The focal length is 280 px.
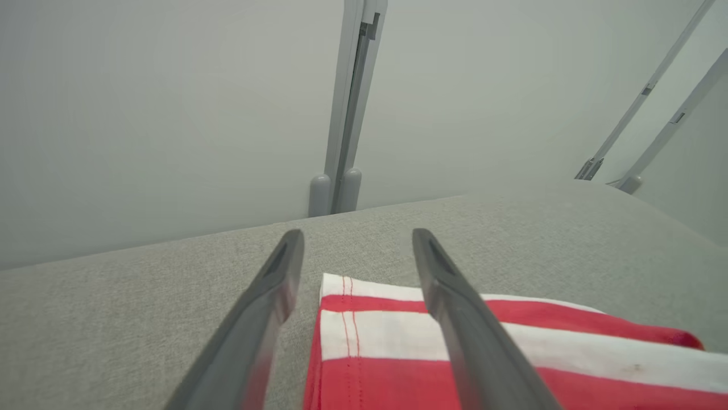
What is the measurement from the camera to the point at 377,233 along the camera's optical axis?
24.1 centimetres

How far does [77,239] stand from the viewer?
1.311 feet

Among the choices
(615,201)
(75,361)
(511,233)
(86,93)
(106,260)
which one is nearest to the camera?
(75,361)

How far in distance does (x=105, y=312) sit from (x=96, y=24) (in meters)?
0.321

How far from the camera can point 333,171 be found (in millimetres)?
549

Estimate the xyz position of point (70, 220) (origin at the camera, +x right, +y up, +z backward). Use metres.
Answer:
(-0.421, -0.004, -0.379)

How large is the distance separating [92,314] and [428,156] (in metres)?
0.605

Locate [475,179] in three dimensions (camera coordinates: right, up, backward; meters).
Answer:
(0.305, 0.104, -0.768)

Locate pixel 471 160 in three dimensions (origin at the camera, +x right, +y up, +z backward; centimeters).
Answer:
(27.1, 14.4, -70.8)

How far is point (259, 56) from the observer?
0.365 meters

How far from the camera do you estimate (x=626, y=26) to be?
0.629m

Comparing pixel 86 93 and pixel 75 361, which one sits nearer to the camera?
pixel 75 361

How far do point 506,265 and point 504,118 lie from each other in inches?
21.86

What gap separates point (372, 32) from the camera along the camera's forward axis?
1.376 ft

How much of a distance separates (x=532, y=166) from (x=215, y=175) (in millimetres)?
855

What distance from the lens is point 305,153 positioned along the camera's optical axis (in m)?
0.490

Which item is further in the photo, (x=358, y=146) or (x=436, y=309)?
(x=358, y=146)

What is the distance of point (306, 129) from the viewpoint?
462 millimetres

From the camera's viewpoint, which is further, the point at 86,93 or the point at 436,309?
the point at 86,93

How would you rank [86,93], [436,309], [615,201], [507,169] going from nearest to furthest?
[436,309], [86,93], [615,201], [507,169]

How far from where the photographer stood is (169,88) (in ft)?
1.122

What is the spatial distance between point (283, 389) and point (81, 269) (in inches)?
6.05

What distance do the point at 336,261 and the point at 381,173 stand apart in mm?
436
